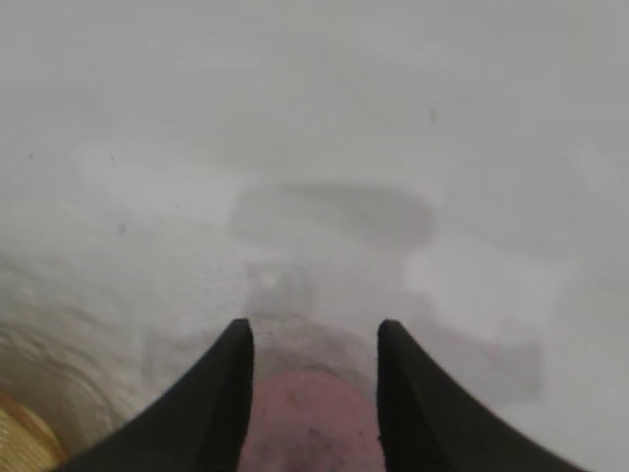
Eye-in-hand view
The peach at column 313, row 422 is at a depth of 0.227 m.
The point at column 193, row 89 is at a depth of 0.243 m.
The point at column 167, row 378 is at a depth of 0.232 m.
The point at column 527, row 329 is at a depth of 0.227 m.
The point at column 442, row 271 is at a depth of 0.231 m.
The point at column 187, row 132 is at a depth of 0.241 m.
